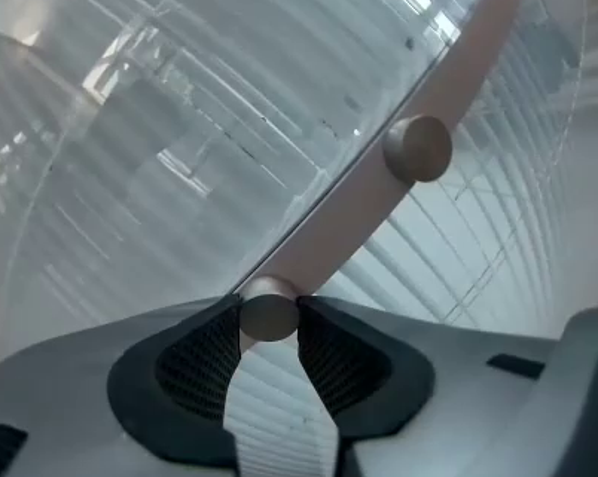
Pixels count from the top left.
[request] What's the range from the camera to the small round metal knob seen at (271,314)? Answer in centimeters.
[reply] Approx. 10.4 centimetres
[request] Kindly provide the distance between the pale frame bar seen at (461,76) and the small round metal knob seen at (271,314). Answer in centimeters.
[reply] Approx. 16.2 centimetres
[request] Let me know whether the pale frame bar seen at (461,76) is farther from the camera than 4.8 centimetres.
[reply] Yes
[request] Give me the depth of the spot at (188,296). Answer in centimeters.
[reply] Approx. 13.2 centimetres
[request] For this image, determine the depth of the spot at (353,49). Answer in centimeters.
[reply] Approx. 10.5 centimetres
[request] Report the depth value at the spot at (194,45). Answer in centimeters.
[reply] Approx. 8.8 centimetres
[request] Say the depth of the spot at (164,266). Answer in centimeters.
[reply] Approx. 12.3 centimetres
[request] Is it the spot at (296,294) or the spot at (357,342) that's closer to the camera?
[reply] The spot at (357,342)
